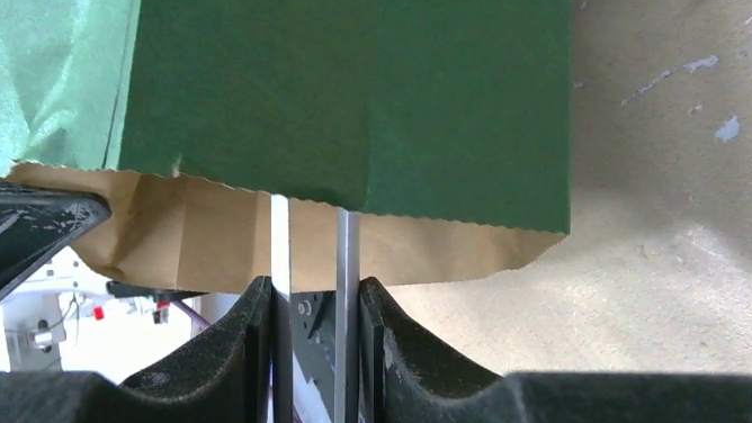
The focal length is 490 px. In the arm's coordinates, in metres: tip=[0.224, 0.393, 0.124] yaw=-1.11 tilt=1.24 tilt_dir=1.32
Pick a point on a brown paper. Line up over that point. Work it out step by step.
Brown paper: at (182, 239)
Where the gripper would land: (571, 246)
Offset right in the image ≈ -0.112 m
Offset up in the image ≈ -0.008 m
Image right, in the arm's axes = (cos(yaw), sin(yaw)) = (cos(-1.11), sin(-1.11)) = (0.445, -0.896)
Image up, in the arm's axes = (-sin(yaw), cos(yaw)) = (0.896, 0.445)
Move = offset right × image right + offset up × image up = -0.112 × (0.445, -0.896) + (-0.008) × (0.896, 0.445) = (-0.057, 0.097) m
Goal = tip + move = (0.224, 0.393) + (-0.057, 0.097) = (0.167, 0.490) m
Distance to move = √((-0.057)² + 0.097²) = 0.113 m
Lined up to begin with (within 0.02 m)? 0.113 ≥ 0.02, so no
